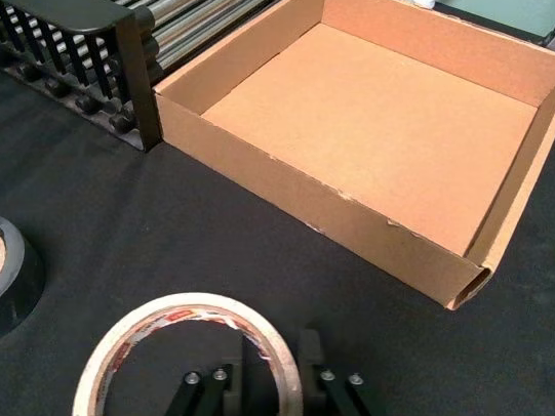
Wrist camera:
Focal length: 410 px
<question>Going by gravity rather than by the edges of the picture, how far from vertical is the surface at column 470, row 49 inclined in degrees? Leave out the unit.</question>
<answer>3</answer>
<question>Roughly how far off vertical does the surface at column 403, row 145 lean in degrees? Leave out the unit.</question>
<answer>90</answer>
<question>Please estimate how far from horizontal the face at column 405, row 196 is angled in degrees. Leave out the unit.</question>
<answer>0</answer>
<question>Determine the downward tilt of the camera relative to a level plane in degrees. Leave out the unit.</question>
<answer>52</answer>
